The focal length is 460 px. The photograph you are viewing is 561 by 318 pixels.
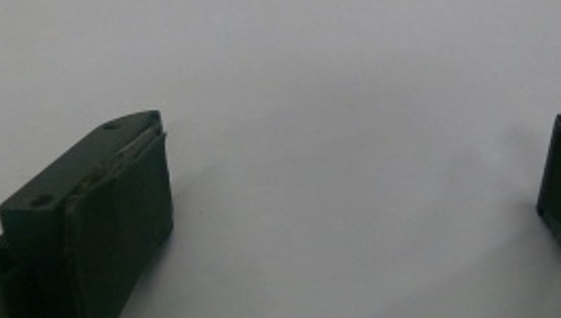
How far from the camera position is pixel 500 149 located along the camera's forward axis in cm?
10.9

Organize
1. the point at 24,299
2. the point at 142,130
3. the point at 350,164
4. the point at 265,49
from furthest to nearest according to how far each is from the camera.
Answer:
the point at 265,49 → the point at 350,164 → the point at 142,130 → the point at 24,299

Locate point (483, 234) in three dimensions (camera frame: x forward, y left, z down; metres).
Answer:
(0.098, -0.045, 0.017)

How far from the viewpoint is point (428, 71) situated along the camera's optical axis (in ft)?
0.406

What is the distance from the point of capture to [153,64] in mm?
130

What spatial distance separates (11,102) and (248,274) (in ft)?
0.260

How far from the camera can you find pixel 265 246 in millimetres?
100

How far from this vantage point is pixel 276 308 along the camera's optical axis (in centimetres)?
9.3

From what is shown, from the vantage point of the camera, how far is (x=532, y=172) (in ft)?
0.344

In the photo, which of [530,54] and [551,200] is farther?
[530,54]

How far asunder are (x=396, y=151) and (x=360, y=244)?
2.6 centimetres

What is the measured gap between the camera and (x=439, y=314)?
89 mm

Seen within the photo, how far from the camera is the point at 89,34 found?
13.8 centimetres

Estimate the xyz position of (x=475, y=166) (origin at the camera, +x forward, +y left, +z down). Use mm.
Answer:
(107, -47, 2)

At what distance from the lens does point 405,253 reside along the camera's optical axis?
0.097m

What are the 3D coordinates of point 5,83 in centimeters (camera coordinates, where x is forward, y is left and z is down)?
(13.0, 7.3, -2.0)

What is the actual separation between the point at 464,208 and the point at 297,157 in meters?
0.041

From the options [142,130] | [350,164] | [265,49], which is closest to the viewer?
[142,130]

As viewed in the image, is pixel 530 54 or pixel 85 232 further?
pixel 530 54

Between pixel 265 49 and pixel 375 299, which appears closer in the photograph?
pixel 375 299

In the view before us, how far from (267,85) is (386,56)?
0.114ft
